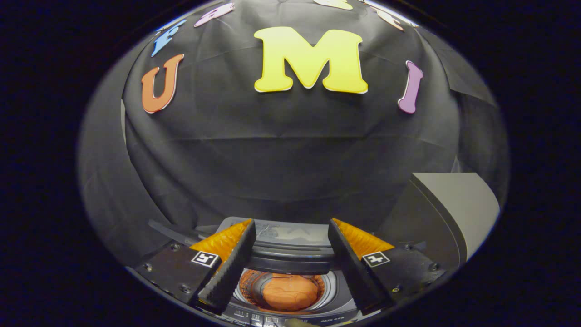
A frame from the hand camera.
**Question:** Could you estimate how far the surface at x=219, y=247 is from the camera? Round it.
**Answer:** Around 9 centimetres

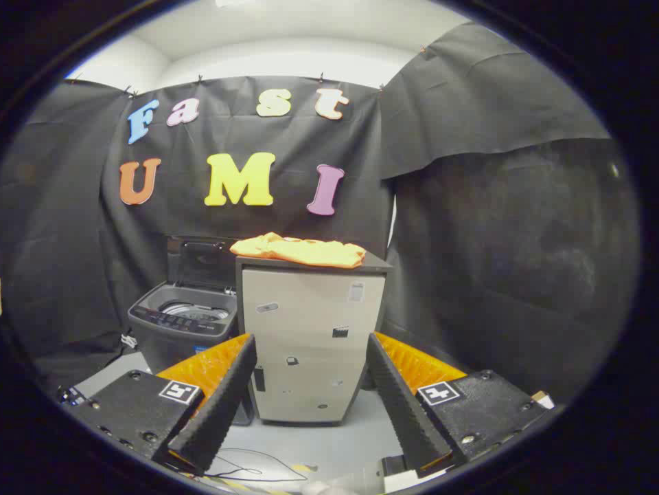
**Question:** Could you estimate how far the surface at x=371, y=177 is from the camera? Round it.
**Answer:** Around 109 centimetres

